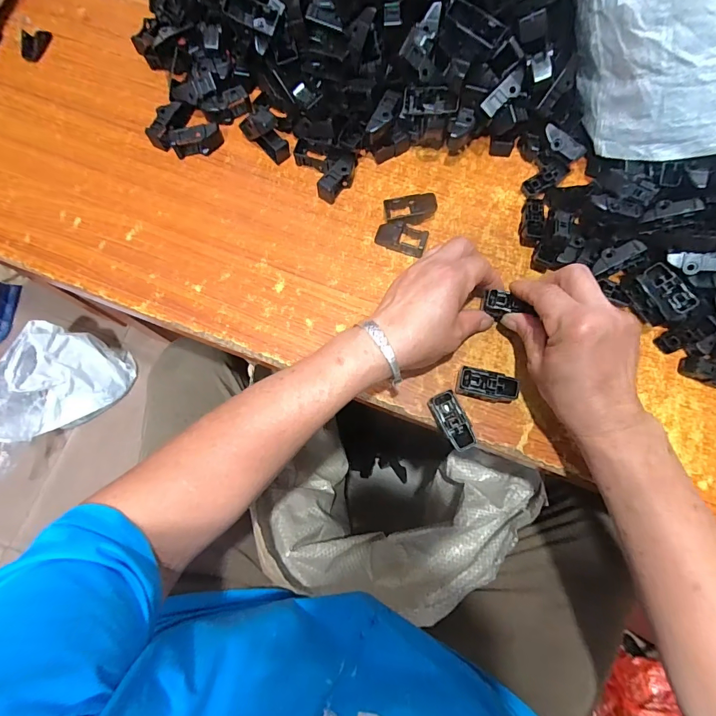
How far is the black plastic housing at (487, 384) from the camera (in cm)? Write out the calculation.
Edge pixels: (457, 379), (519, 393)
Real size ≈ 5.5 cm
Apparent size = √((519 - 457)² + (393 - 379)²) = 64 px
Focal length ≈ 400 px
Depth = focal length × real size / apparent size = 400 × 5.5 / 64 = 34.4 cm
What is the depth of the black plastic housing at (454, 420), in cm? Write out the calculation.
Edge pixels: (438, 394), (466, 449)
Real size ≈ 5.3 cm
Apparent size = √((466 - 438)² + (449 - 394)²) = 62 px
Depth = focal length × real size / apparent size = 400 × 5.3 / 62 = 34.2 cm
